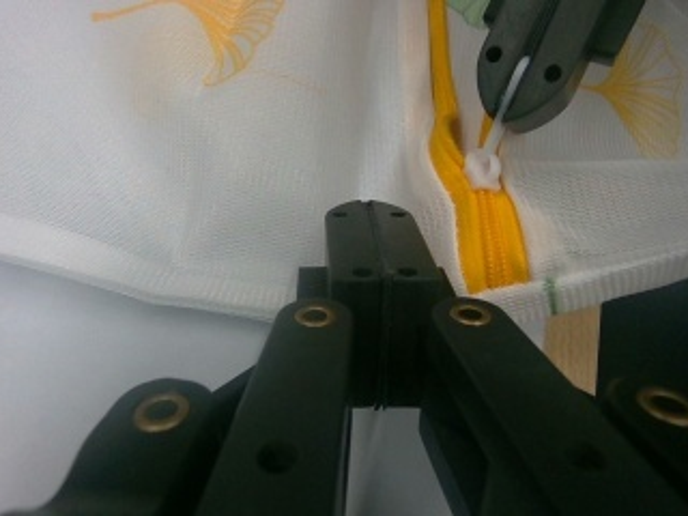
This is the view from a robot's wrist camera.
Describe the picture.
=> A black gripper is in front of a white mesh bag with a yellow-orange zipper and leaf prints, while another dark gripper holds the zipper's white pull.
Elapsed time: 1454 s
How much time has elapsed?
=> 1454 seconds
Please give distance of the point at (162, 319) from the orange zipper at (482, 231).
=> approximately 7.3 cm
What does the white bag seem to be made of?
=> It seems to be made of fine mesh fabric.
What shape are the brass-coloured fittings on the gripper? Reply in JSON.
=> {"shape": "round ring"}
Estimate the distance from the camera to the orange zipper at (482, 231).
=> approximately 9.9 cm
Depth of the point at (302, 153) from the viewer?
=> approximately 11.3 cm
